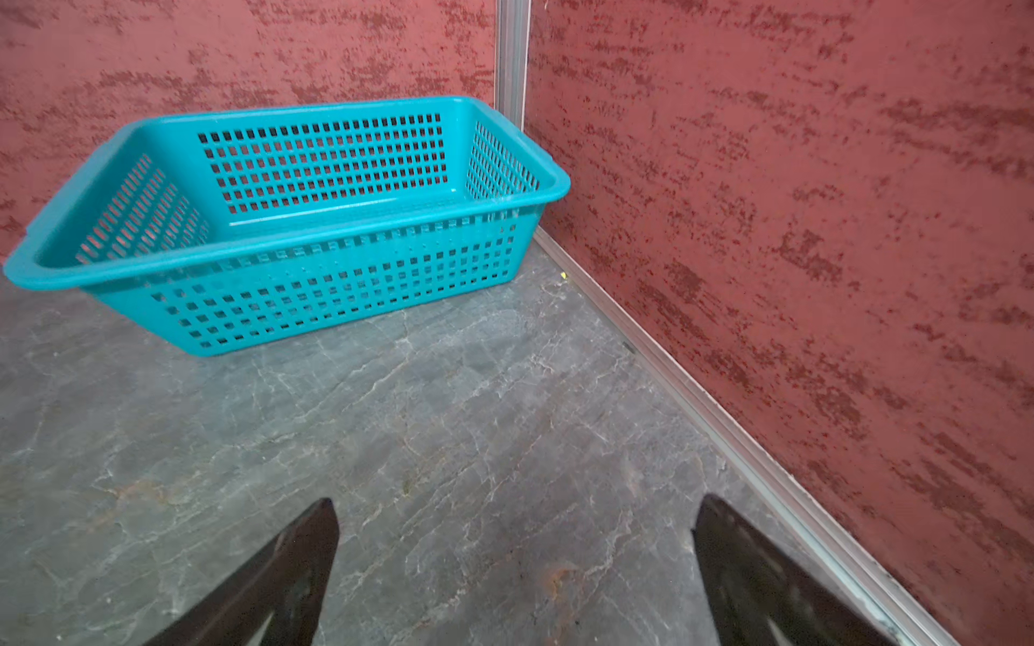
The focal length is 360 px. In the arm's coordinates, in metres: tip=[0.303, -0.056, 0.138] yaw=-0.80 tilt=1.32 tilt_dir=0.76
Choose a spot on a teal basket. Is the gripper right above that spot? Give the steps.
Teal basket: pixel (411, 180)
Where the gripper would land: (501, 632)
Gap right in the image: about -0.119 m
Gap up in the image: about 0.416 m
Image right, in the arm's axes = (cos(yaw), sin(yaw)) = (cos(-0.80), sin(-0.80)) = (0.697, -0.717)
Image up, in the arm's axes = (-sin(yaw), cos(yaw)) = (0.717, 0.697)
Move = gap right * image right + gap up * image up = -0.119 * (0.697, -0.717) + 0.416 * (0.717, 0.697) = (0.215, 0.375) m
Target = tip + move = (0.303, -0.056) + (0.215, 0.375) = (0.518, 0.319) m
Distance to move = sqrt(0.215^2 + 0.375^2) = 0.432 m
Lined up (within 0.02 m)? 0.432 >= 0.02, so no
